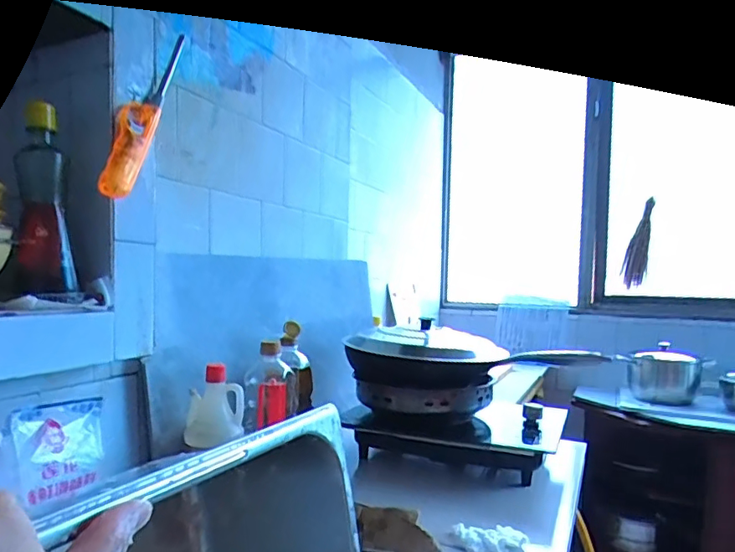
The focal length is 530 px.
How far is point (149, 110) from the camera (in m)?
0.679
